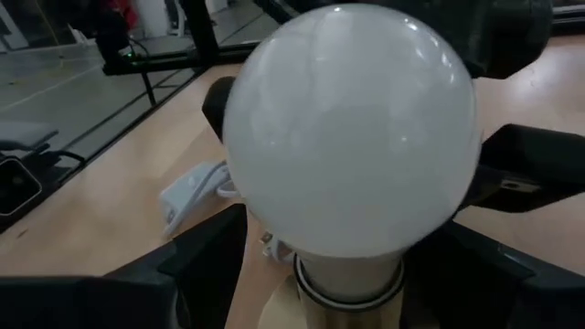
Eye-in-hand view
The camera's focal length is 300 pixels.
The z-distance from the camera to the round frosted globe at pixel [352, 132] is 5.4 cm.
